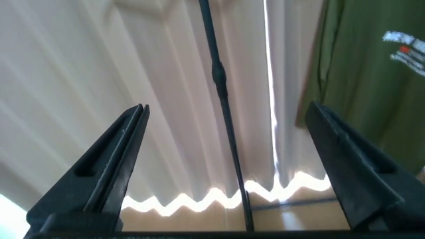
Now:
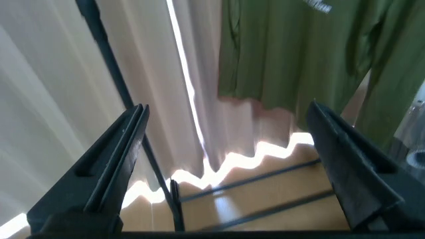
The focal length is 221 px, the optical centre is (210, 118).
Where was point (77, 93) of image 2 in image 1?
[184, 119]
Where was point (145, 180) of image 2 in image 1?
[222, 188]
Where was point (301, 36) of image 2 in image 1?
[391, 91]
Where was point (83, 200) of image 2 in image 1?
on the gripper
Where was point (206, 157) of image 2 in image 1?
[276, 173]
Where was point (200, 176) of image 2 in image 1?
[269, 190]
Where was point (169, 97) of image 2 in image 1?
[253, 124]
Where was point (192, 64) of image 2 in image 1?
[278, 100]
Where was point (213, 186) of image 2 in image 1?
[281, 201]
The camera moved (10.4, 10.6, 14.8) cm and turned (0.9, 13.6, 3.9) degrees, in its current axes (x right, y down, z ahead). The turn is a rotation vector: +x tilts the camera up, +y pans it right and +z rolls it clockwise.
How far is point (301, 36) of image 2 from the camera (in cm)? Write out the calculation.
Match in image 1: (391, 91)
Lens distortion: small
With the camera's turn undone = (391, 91) rotated by (-0.9, -13.6, -3.9) degrees = (315, 89)
Disparity in y = 89 - 36 = 53 px
Pixels from centre = 89 - 118 = -29 px
Depth = (focal length × move down - pixels from centre × move ahead) / disparity = (221 × 10.6 - (-29) × 14.8) / 53 = (2342.6 - (-429.2)) / 53 = 2771.8 / 53 = 52.3 cm
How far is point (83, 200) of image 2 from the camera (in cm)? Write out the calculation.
Match in image 1: it moves with the camera, so can't triangulate
Depth ≈ 9.0 cm
